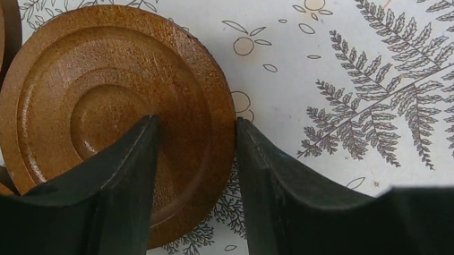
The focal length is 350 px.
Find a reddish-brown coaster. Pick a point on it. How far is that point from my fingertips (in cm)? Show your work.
Where the fingertips would meet: at (197, 126), depth ≈ 14.9 cm
Reddish-brown coaster: at (101, 67), depth ≈ 15.3 cm
Ahead = object depth − fingertip depth = 15.3 − 14.9 = 0.4 cm
Right of the fingertips ≈ -4.2 cm
Down from the fingertips ≈ -2.5 cm
Straight-line distance = √(ahead² + right² + down²) = √(0.4² + (-4.2)² + (-2.5)²) = 4.9 cm
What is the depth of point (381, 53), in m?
0.140
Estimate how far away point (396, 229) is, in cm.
3.4
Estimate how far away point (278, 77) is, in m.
0.148
